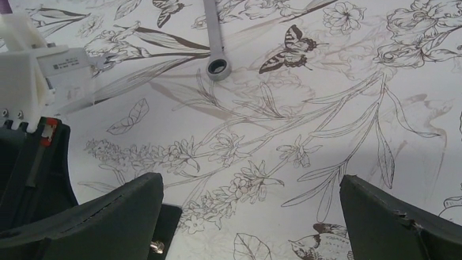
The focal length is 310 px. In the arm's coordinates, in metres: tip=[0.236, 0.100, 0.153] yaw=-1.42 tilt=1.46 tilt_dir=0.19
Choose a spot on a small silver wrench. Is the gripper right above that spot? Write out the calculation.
Small silver wrench: pixel (218, 68)
Where the gripper would land: (297, 255)
Offset right in the picture ≈ -0.088 m
Offset up in the picture ≈ 0.246 m
Picture right, in the arm's axes = (cos(yaw), sin(yaw)) = (cos(-1.42), sin(-1.42)) = (0.150, -0.989)
Picture up, in the arm's axes = (-sin(yaw), cos(yaw)) = (0.989, 0.150)
Move = offset right · picture right + offset up · picture up = -0.088 · (0.150, -0.989) + 0.246 · (0.989, 0.150) = (0.230, 0.124) m
Target = tip + move = (0.236, 0.100) + (0.230, 0.124) = (0.466, 0.224) m
Distance to move = √(0.230² + 0.124²) = 0.261 m
Lined up (within 0.02 m)? 0.261 ≥ 0.02, so no
